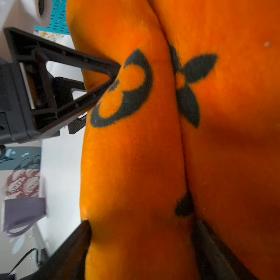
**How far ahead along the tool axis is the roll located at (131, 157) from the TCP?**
0.015 meters

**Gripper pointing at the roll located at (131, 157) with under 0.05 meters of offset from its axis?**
yes

